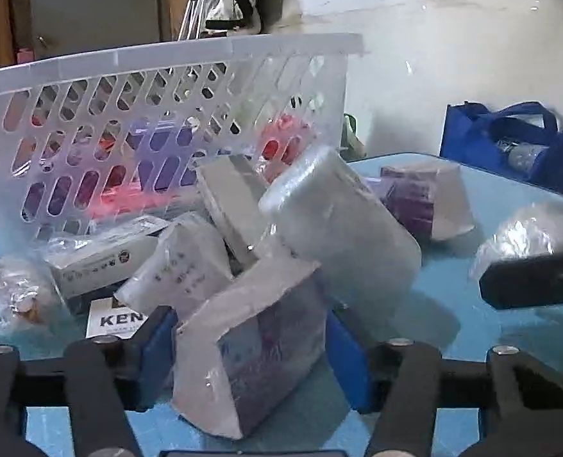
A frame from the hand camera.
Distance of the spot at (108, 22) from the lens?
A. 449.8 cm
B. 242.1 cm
B.
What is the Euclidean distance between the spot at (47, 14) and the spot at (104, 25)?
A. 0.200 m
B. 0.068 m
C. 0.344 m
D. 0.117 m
C.
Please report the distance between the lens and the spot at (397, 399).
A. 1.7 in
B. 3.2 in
B.
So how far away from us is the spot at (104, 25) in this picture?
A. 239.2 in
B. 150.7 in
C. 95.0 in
C.
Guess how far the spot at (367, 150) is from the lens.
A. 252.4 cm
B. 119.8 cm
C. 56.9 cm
B.
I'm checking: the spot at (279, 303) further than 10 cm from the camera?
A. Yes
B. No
A.
